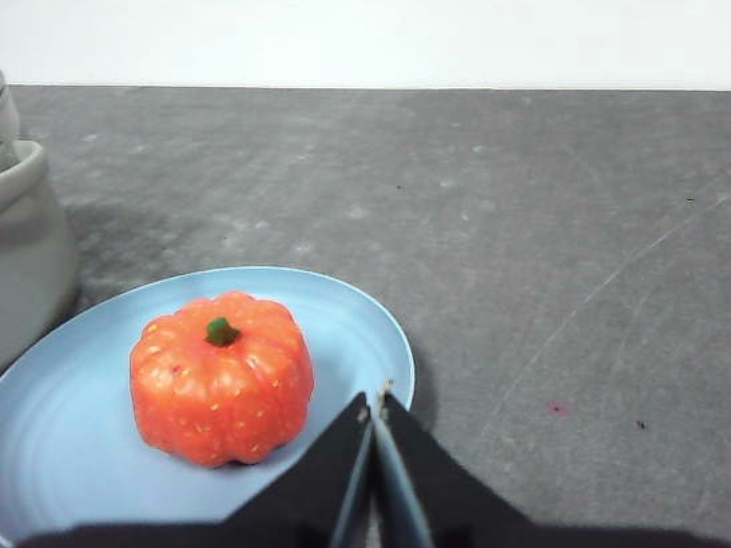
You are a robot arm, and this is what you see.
Query: The orange pumpkin is fixed in place; which horizontal direction should the blue plate at 55,439 be shifted to reach it?
Result: Right
Query: Is the width of the orange pumpkin shorter than 16cm? Answer yes or no.
Result: Yes
